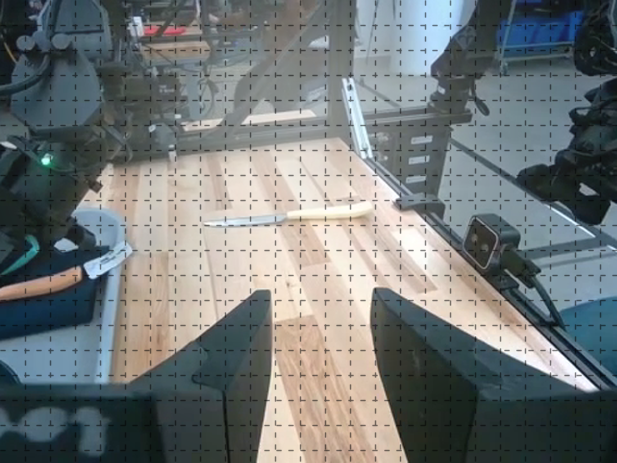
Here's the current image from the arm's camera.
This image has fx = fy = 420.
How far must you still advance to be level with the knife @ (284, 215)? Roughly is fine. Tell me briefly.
About 17in.
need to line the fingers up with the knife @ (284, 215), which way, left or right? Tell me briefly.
Looks like left.
